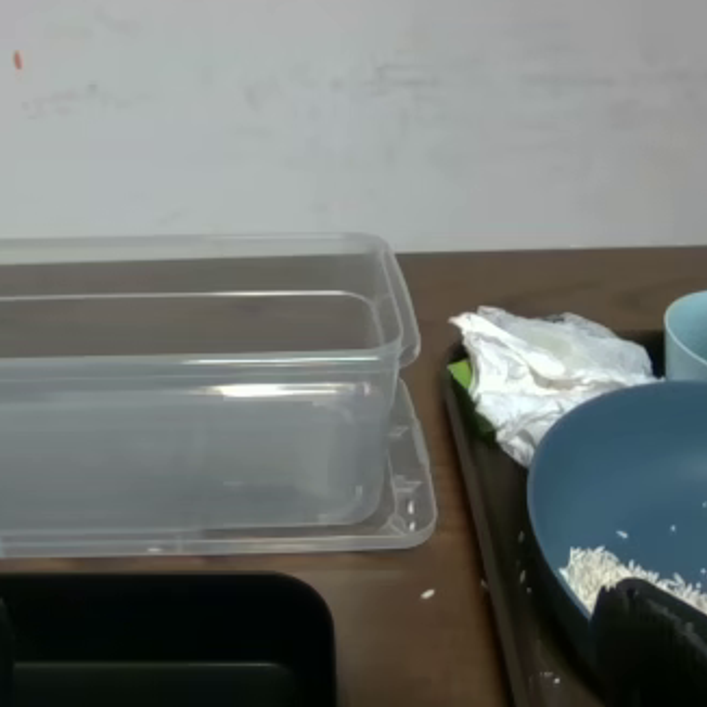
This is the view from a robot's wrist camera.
If only the left half of the picture were kept, would the part of the black tray @ [174, 662] be cropped out?
Answer:
No
To set a cup down as far from the black tray @ [174, 662] as possible, which side of the image should it go on, right or left?
Answer:
Right
